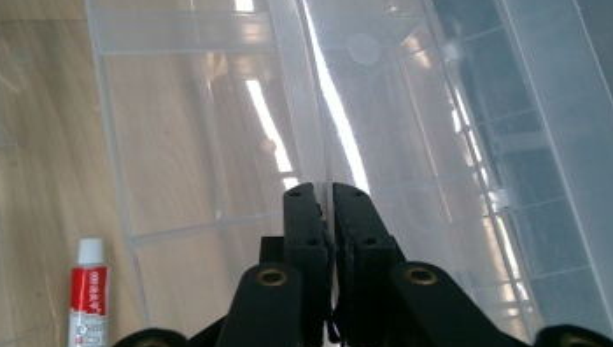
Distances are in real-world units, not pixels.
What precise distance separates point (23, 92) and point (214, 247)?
171 mm

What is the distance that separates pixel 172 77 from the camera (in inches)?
11.81

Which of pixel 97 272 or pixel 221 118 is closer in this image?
pixel 97 272

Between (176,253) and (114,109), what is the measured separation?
0.115 metres

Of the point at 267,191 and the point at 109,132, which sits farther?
the point at 267,191

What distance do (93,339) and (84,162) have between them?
11.8cm

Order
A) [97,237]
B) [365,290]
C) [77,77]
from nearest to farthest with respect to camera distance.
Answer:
[365,290] → [97,237] → [77,77]

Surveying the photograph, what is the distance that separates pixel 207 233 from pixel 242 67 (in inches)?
5.63

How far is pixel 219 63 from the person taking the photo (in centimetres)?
31.8

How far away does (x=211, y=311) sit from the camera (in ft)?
0.871

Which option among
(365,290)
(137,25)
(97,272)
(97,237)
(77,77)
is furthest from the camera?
(137,25)

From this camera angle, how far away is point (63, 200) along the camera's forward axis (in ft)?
0.815

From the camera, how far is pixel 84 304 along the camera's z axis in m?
0.220

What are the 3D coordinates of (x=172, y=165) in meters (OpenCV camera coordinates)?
(-0.101, -0.006, 0.281)

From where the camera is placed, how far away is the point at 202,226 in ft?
0.913

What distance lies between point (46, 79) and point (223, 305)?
8.06 inches

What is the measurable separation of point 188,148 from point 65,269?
0.383 ft

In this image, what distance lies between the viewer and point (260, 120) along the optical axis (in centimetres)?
31.5

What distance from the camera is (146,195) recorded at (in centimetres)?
26.9

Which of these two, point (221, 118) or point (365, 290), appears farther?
point (221, 118)

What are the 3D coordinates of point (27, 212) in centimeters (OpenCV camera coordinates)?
(-18.2, 2.6, 23.8)

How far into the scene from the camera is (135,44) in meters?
0.295

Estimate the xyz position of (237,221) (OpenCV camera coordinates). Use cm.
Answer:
(-5.3, 3.7, 28.9)
